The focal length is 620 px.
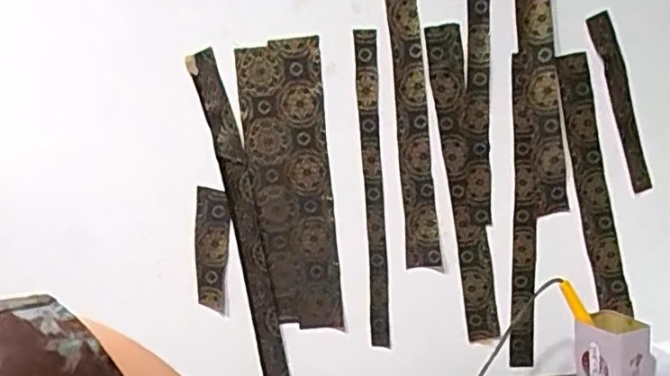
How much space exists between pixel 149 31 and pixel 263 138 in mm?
217

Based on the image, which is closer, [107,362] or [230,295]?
[107,362]

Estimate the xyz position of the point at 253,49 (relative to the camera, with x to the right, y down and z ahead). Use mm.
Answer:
(-113, -192, 858)

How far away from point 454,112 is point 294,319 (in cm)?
37.6

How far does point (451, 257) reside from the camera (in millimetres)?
891

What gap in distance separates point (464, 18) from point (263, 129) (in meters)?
0.324

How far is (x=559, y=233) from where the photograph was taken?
87.7cm

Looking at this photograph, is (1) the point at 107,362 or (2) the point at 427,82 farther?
(2) the point at 427,82

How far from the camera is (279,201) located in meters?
0.882

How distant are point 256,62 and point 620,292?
614 mm

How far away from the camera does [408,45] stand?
87.6 centimetres

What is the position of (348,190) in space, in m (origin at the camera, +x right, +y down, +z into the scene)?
(0.020, 0.003, 0.884)

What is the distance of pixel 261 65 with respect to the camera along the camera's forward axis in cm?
86.4

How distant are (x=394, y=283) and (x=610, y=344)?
293 millimetres

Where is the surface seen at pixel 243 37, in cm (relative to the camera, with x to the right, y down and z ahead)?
(-12.5, -20.6, 84.7)

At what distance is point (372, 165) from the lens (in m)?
0.882

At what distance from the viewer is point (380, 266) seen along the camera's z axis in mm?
901

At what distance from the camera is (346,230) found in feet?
2.916

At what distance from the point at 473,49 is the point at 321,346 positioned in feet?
1.562

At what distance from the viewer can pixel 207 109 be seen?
0.864 meters
